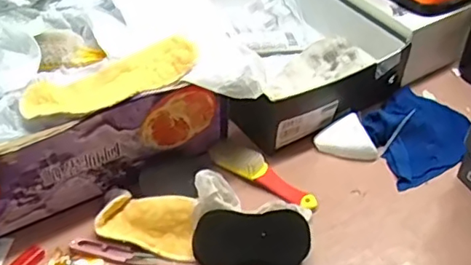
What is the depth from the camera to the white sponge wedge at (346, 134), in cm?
78.6
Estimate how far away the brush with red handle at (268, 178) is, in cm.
73.9
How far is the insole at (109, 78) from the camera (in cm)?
64.7
